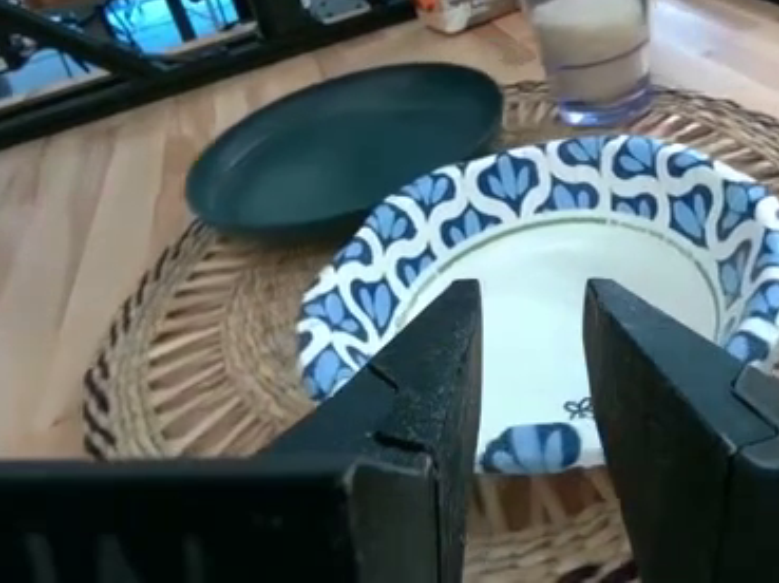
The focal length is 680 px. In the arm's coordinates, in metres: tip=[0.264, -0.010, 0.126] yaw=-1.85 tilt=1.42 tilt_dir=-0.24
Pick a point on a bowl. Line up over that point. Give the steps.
Bowl: at (547, 279)
Going straight down, the gripper lands: below the image
Gap right in the image ≈ -0.004 m
Gap up in the image ≈ 0.159 m
Image right, in the arm's axes = (cos(yaw), sin(yaw)) = (cos(-1.85), sin(-1.85)) = (-0.276, -0.961)
Image up, in the arm's axes = (-sin(yaw), cos(yaw)) = (0.961, -0.276)
Move = gap right * image right + gap up * image up = -0.004 * (-0.276, -0.961) + 0.159 * (0.961, -0.276) = (0.154, -0.040) m
Goal = tip + move = (0.264, -0.010) + (0.154, -0.040) = (0.418, -0.050) m
Length of the move = sqrt(0.154^2 + (-0.040)^2) = 0.159 m
Already lined up (within 0.02 m)? 0.159 >= 0.02, so no
